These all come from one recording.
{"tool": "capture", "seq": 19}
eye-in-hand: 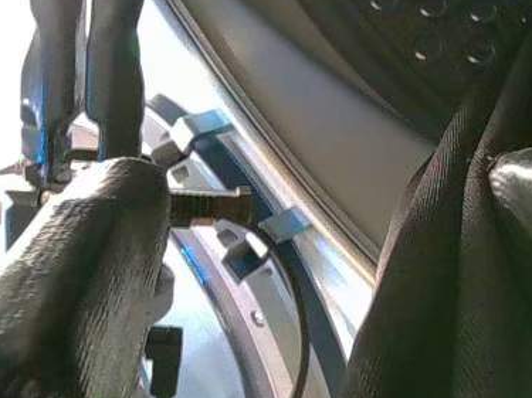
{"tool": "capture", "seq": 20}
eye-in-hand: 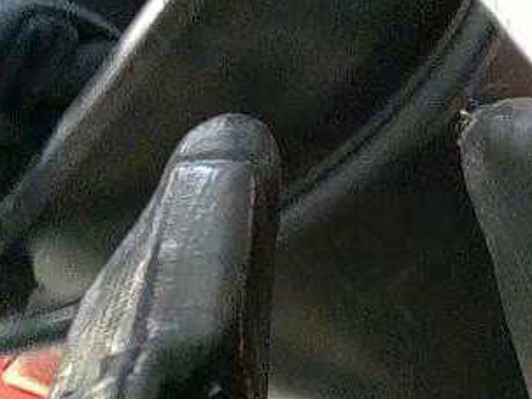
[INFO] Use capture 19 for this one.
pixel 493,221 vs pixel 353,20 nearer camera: Pixel 493,221.
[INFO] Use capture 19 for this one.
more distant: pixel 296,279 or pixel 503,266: Pixel 296,279.
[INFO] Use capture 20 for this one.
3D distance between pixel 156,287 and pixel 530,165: 1.6 inches.
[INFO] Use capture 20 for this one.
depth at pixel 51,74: 7.3 inches.
